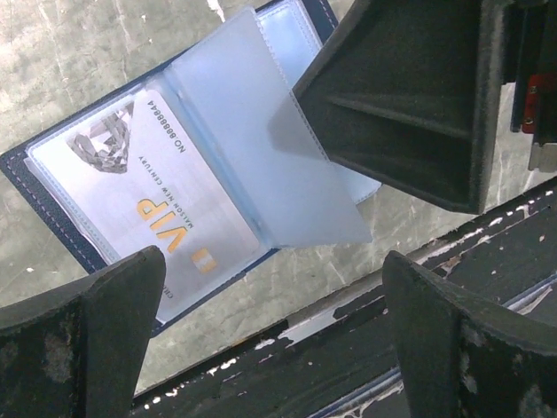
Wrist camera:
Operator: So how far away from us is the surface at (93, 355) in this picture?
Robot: Roughly 9.6 cm from the viewpoint.
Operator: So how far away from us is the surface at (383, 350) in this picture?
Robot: Roughly 23.0 cm from the viewpoint.
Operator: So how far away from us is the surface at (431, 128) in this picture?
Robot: Roughly 9.6 cm from the viewpoint.
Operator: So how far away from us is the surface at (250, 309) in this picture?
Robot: Roughly 20.4 cm from the viewpoint.
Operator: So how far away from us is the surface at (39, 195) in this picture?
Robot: Roughly 16.7 cm from the viewpoint.
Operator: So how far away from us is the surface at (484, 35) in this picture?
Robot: Roughly 7.2 cm from the viewpoint.
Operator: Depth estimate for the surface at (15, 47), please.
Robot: It's about 15.5 cm away.
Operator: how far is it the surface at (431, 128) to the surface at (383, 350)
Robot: About 17.3 cm, straight-line.
